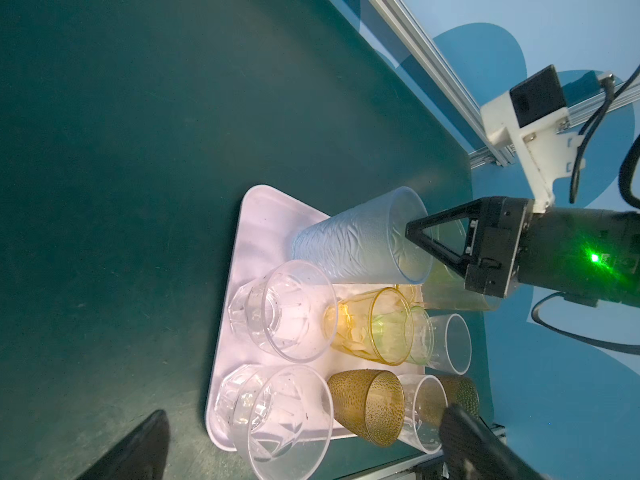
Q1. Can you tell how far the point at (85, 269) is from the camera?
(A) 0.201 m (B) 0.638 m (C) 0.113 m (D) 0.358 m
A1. (A) 0.201 m

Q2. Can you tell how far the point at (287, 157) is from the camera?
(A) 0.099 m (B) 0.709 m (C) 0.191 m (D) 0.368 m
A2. (D) 0.368 m

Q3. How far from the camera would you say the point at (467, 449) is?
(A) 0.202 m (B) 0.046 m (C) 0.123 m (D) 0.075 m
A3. (D) 0.075 m

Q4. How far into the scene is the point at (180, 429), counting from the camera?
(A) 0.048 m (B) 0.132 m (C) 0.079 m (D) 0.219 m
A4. (D) 0.219 m

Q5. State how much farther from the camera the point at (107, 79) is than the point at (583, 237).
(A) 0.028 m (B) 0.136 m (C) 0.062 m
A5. (C) 0.062 m

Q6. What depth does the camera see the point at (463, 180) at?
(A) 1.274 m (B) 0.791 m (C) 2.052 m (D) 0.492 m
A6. (B) 0.791 m

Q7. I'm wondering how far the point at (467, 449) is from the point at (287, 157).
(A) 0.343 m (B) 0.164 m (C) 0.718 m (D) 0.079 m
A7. (A) 0.343 m

